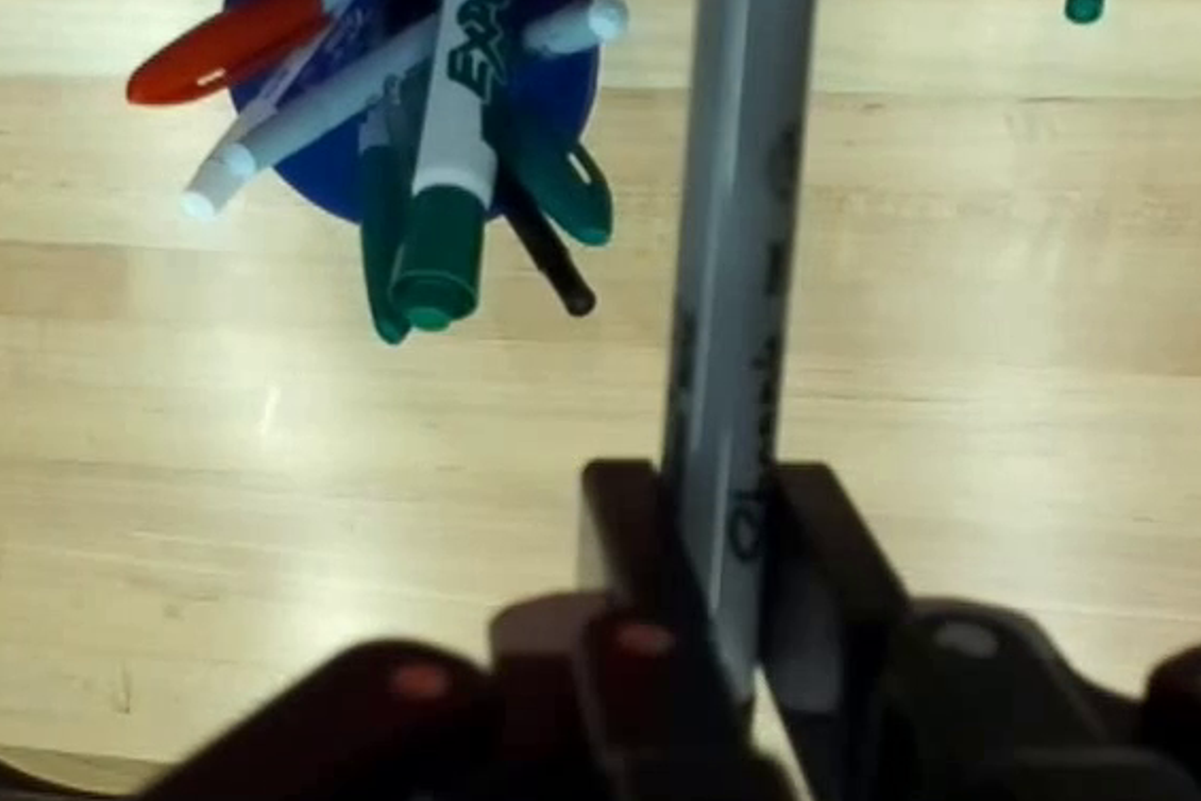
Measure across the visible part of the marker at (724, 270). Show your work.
Real size ≈ 1.1 cm
Opposite edges: (676, 267), (788, 276)
Size in pixels = √((788 - 676)² + (276 - 267)²) = 112 px
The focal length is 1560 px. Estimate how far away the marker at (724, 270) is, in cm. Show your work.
Distance from the camera = focal length × real size / size in pixels = 1560 × 1.1 / 112 = 15.3 cm
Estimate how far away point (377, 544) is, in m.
0.51
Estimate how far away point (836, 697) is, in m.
0.14
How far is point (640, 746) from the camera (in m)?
0.11
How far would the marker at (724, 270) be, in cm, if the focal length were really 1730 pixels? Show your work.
Distance from the camera = focal length × real size / size in pixels = 1730 × 1.1 / 112 = 17.0 cm
